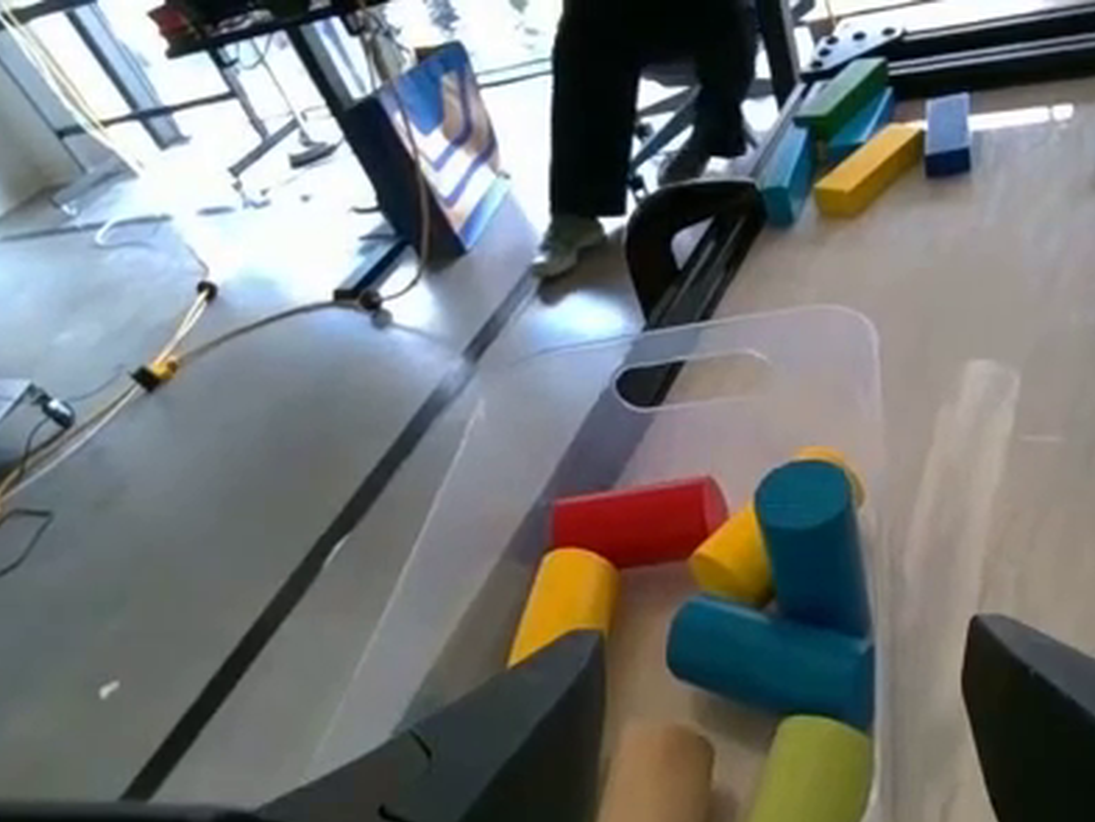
Determine the physical width of the red cylinder seen at 645,525. Measure in millimeters. Digits only.
Answer: 28
How far away does the red cylinder seen at 645,525 sit from the point where this was shot (millimeters)? Digits only.
Answer: 333
Before I go further, how long is the red cylinder seen at 645,525 (millimeters)? Digits only.
Answer: 66
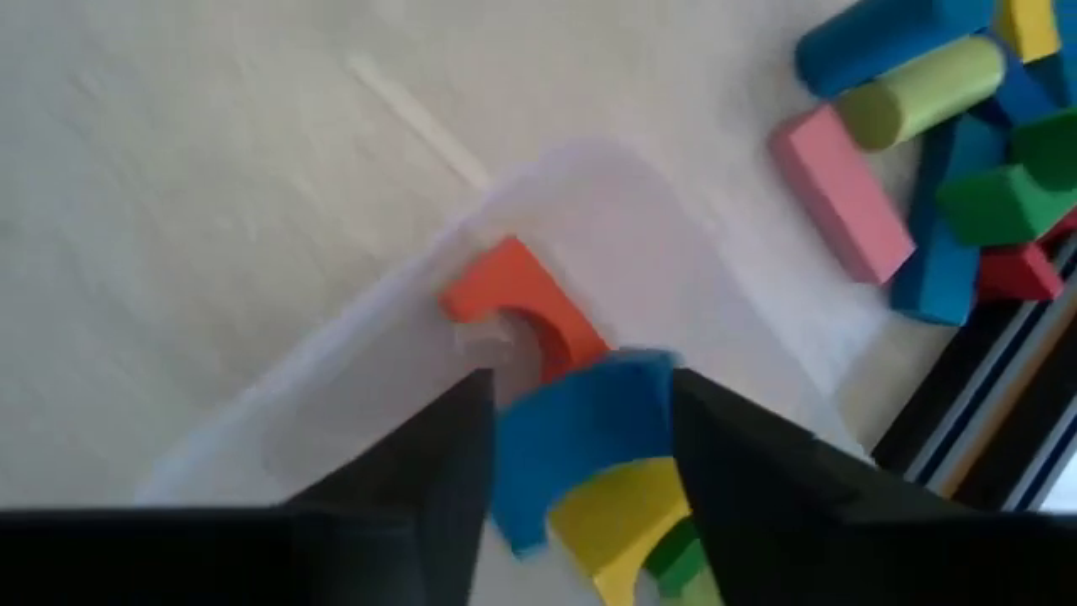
Determine the physical width of the pink bar seen at 820,162. Measure in millimeters. Digits only.
Answer: 29
How far away does the pink bar seen at 820,162 sit from the point where this was shot (millimeters)? Digits only.
Answer: 220
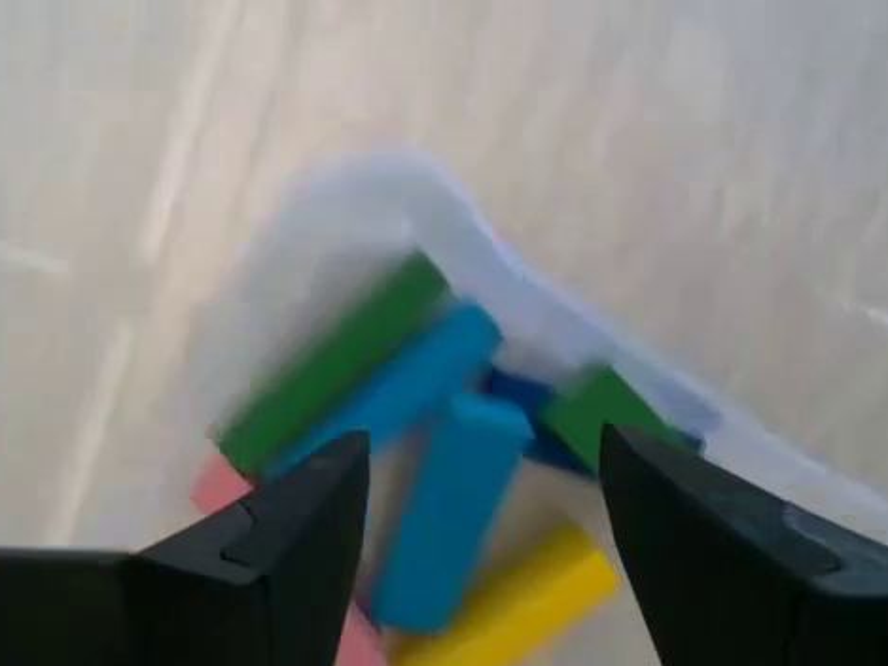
Determine the physical width of the blue block seen at 483,432. Measure in millimeters. Digits only.
Answer: 24
How far away does the green bar block seen at 390,313 sit from the point where this was shot (millimeters)? Digits only.
Answer: 157
